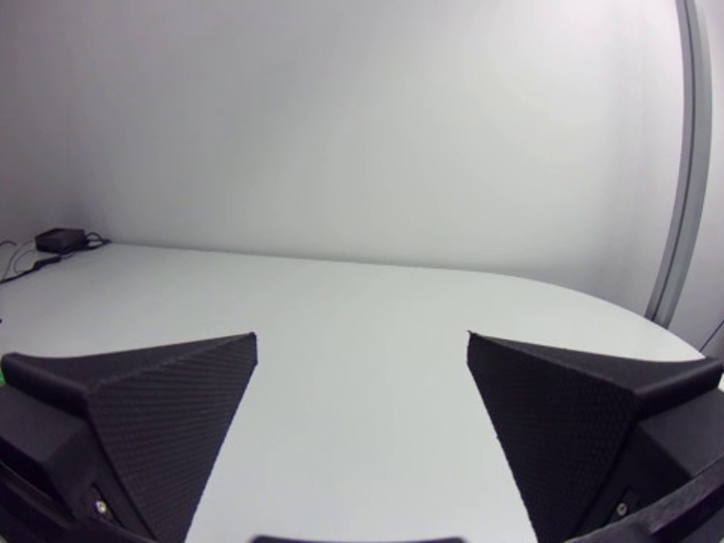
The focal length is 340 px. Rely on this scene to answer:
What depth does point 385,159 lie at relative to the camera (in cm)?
72.6

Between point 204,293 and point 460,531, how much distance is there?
60.9 cm

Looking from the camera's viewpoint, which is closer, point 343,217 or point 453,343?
point 453,343

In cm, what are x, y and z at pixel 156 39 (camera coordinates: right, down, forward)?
(-57.5, -62.8, 65.8)

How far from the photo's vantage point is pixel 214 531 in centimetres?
21.5

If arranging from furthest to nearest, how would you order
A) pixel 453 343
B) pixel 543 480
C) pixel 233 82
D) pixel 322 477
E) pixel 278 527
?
pixel 233 82 → pixel 453 343 → pixel 322 477 → pixel 278 527 → pixel 543 480

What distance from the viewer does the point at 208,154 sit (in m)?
0.777

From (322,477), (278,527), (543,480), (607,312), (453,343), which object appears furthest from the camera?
(607,312)

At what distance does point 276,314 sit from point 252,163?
40.1 centimetres

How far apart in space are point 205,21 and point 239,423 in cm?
88.6

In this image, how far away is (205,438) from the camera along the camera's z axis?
76 mm

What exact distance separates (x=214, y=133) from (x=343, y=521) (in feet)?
2.738

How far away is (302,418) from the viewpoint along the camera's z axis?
36.3cm

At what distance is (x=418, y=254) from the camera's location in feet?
2.631

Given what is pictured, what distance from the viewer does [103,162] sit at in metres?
0.830

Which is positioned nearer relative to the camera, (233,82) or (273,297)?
(273,297)

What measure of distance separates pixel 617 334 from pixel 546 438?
60.8cm

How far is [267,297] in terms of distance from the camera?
2.095 feet

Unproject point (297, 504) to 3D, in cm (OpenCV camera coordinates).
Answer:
(-5.9, 21.3, 25.7)

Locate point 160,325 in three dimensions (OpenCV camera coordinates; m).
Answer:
(-0.350, 0.097, 0.521)

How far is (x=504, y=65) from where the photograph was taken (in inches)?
23.58

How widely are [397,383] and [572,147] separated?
0.647 m
